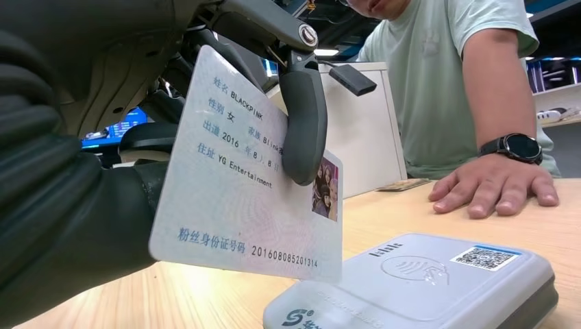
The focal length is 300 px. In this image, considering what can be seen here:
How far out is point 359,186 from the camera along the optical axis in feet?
1.725

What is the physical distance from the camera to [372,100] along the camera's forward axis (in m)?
0.548

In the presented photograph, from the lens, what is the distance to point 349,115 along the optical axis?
524 mm

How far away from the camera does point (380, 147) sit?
1.808 feet

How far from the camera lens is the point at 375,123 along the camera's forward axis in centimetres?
54.9

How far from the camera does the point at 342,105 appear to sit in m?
0.519

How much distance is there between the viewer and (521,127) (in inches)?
16.32
